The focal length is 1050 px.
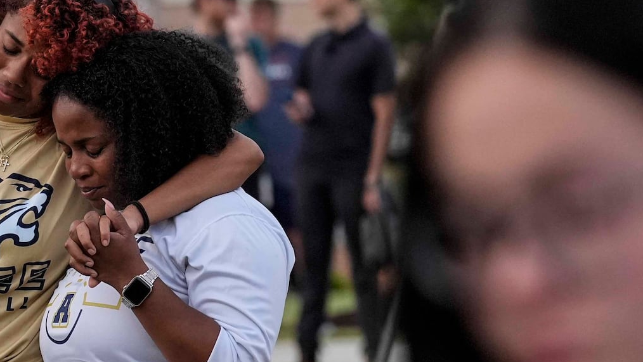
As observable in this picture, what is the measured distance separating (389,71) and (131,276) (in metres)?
4.16

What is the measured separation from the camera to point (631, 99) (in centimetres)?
62

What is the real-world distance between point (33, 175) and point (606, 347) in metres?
1.96

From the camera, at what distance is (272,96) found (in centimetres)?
968

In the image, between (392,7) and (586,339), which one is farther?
(392,7)

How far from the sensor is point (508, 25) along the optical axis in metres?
0.66

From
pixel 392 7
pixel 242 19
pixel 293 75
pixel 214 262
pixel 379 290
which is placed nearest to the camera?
pixel 214 262

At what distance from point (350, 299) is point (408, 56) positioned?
9804mm

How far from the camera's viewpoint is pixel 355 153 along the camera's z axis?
20.0 ft

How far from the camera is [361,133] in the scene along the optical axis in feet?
20.1

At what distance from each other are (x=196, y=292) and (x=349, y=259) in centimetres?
409

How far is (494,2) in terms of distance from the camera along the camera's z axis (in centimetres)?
68

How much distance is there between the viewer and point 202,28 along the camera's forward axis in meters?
6.72

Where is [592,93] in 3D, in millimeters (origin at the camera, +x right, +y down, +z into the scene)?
(163, -53, 628)

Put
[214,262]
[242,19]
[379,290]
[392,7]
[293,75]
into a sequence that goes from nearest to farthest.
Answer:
[214,262]
[379,290]
[242,19]
[293,75]
[392,7]

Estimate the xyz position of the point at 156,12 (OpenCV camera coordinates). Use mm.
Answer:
(-3983, -4070, 25549)

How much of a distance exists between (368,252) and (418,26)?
4.35 metres

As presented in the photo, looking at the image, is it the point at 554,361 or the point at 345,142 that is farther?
the point at 345,142

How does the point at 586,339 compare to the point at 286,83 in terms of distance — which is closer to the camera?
the point at 586,339

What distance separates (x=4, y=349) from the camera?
92.7 inches

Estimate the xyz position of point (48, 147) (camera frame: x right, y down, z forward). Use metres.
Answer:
(-0.63, -0.08, 2.43)

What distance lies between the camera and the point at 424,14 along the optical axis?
0.86 metres

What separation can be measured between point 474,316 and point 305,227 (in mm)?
5614
